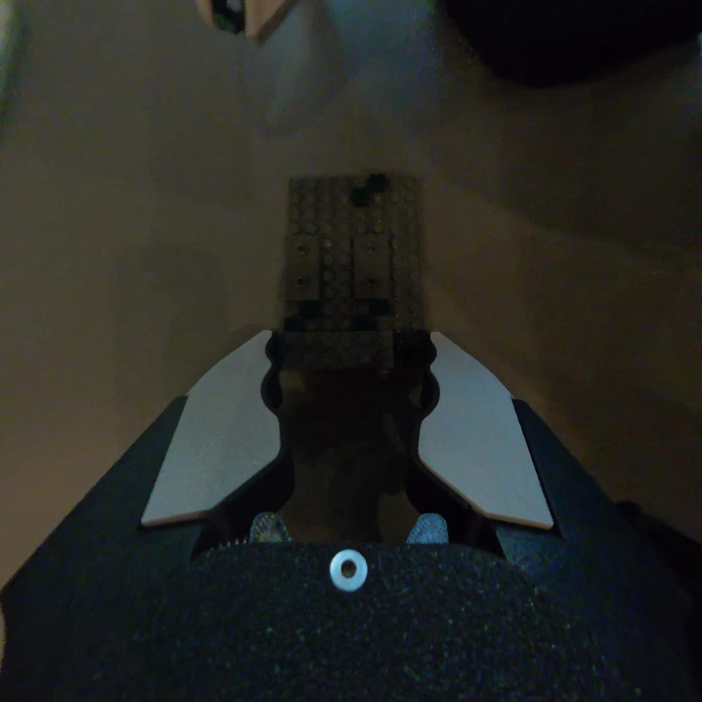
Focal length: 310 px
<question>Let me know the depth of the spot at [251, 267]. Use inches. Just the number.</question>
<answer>6.1</answer>
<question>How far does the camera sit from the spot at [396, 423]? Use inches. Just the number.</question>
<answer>5.5</answer>
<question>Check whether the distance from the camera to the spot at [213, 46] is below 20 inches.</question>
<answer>Yes.</answer>
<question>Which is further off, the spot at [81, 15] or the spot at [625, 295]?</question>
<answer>spot at [81, 15]</answer>
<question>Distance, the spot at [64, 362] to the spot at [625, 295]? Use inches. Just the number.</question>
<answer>10.6</answer>
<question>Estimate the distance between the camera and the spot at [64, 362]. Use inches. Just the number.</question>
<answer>5.8</answer>
